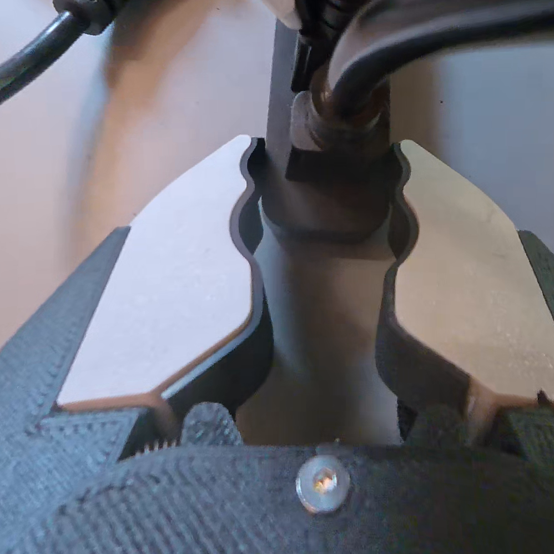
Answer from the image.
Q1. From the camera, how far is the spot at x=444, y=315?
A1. I'd say 0.075m.

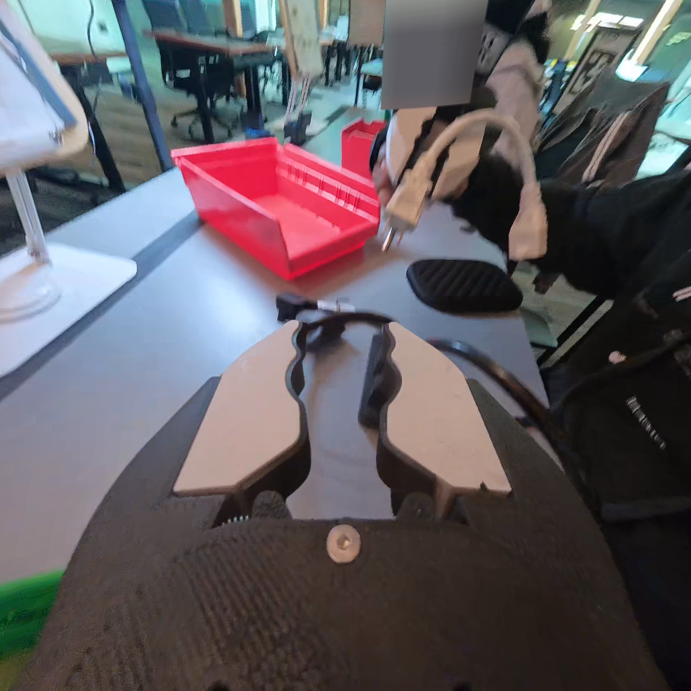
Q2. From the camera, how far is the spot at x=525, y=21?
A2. I'd say 0.746m.

